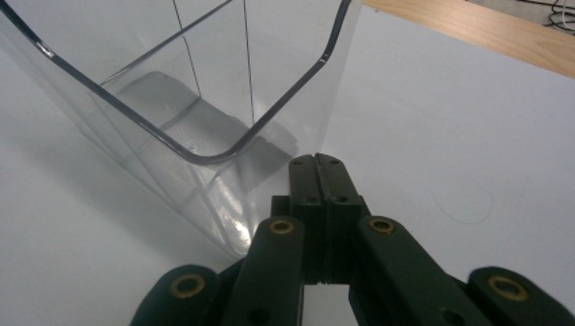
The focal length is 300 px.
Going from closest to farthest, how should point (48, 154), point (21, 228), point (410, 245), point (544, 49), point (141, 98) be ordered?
1. point (410, 245)
2. point (21, 228)
3. point (48, 154)
4. point (141, 98)
5. point (544, 49)

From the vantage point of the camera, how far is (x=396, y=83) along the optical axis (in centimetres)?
19.4

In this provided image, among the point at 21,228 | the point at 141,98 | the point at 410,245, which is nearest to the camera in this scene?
the point at 410,245

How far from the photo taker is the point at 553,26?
4.190ft

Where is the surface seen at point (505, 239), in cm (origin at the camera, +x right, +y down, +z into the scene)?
(10.6, 3.8, 14.3)

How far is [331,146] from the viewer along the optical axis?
16.7 centimetres

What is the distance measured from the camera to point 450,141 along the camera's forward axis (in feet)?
0.563

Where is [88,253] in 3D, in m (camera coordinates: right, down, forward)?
(-0.089, 0.041, 0.131)

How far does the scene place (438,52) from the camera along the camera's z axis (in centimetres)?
21.2

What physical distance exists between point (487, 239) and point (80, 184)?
0.668ft

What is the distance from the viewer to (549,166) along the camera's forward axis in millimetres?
166

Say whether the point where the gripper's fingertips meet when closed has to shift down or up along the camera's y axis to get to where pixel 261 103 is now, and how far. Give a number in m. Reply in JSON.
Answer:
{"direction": "up", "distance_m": 0.044}

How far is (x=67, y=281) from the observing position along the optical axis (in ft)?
0.410

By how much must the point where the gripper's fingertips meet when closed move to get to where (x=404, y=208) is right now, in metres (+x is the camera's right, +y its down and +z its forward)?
(0.051, 0.017, 0.037)

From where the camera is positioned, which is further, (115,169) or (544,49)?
(544,49)

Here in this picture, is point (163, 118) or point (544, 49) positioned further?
point (544, 49)

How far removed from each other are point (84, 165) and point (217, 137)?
0.070 meters

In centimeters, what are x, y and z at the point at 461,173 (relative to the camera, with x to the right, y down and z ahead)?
(9.6, 0.6, 16.1)

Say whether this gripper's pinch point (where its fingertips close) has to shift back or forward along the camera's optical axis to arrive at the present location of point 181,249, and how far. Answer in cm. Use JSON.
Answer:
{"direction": "forward", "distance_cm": 2.1}

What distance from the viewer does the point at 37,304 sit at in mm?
120

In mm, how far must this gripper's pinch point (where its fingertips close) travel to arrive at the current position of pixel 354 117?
80

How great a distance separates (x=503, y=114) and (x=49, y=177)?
26.2 cm

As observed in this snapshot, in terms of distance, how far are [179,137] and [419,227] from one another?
0.446ft

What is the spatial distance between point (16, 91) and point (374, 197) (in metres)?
0.217

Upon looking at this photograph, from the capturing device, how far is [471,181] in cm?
15.9

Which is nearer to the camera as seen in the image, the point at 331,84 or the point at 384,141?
the point at 384,141

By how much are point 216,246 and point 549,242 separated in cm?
15.9
